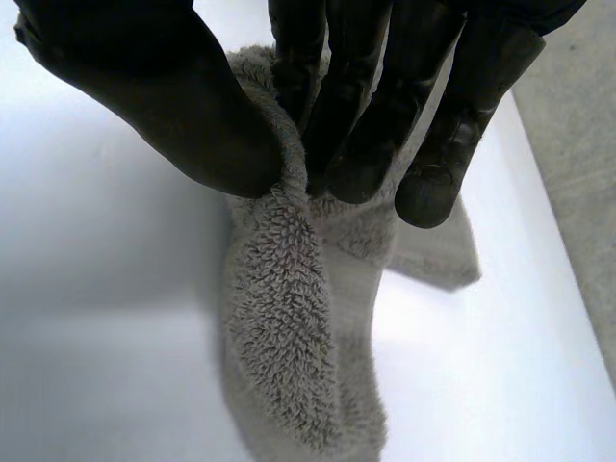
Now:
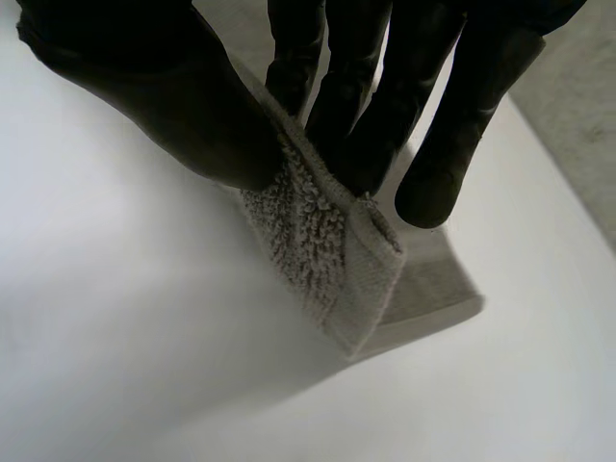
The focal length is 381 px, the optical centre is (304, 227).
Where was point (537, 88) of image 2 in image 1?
[598, 232]
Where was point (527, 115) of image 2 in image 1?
[574, 260]
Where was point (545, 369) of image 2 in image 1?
out of view
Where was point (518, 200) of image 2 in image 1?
[556, 377]
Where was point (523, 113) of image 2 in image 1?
[569, 255]
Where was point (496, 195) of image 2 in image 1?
[534, 364]
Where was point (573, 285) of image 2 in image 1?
out of view
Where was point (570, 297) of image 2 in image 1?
out of view
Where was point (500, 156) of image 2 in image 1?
[542, 304]
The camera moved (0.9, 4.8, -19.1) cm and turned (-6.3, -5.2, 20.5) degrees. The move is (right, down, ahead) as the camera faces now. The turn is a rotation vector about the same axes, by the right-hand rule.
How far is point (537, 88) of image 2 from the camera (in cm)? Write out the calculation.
In image 1: (598, 232)
Lens distortion: small
With the camera's turn undone = (598, 232) rotated by (6.3, 5.2, -20.5) degrees = (637, 69)
Disparity in x = 637 − 537 = 100 px
Pixels from centre = 637 − 304 = 333 px
Depth = (focal length × move right − pixels from centre × move ahead) ÷ disparity = (381 × 0.9 − 333 × (-19.1)) ÷ 100 = (342.9 − (-6360.3)) ÷ 100 = 6703.2 ÷ 100 = 67.0 cm
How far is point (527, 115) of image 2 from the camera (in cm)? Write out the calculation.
In image 1: (574, 260)
Lens distortion: small
With the camera's turn undone = (574, 260) rotated by (6.3, 5.2, -20.5) degrees = (619, 109)
Disparity in x = 619 − 527 = 92 px
Pixels from centre = 619 − 304 = 315 px
Depth = (focal length × move right − pixels from centre × move ahead) ÷ disparity = (381 × 0.9 − 315 × (-19.1)) ÷ 92 = (342.9 − (-6016.5)) ÷ 92 = 6359.4 ÷ 92 = 69.1 cm
